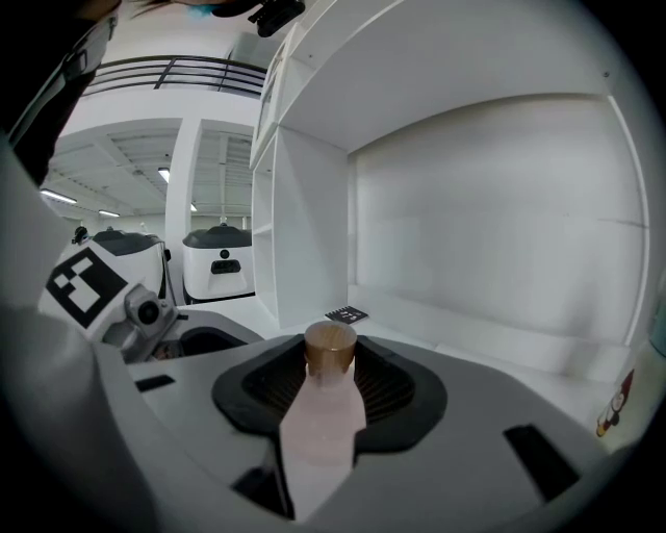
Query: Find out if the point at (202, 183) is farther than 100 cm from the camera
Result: Yes.
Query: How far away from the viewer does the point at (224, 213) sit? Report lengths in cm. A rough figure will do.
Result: 428 cm.
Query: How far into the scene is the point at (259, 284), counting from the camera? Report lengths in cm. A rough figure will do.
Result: 57 cm.
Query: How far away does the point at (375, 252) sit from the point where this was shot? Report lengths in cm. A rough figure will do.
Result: 45 cm.
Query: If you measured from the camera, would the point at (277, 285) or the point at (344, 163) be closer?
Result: The point at (277, 285).
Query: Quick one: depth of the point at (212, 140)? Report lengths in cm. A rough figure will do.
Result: 154 cm.
